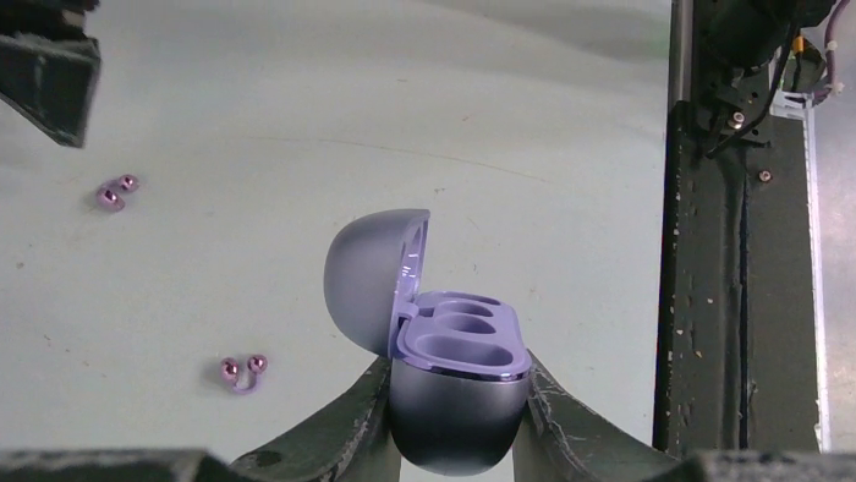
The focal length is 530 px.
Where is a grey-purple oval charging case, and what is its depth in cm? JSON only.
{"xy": [446, 333], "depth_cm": 10.4}
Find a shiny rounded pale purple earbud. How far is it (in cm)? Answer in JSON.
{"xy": [119, 186], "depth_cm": 38.0}
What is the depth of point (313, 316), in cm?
37.1
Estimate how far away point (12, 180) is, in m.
0.373
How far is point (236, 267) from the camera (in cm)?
37.4
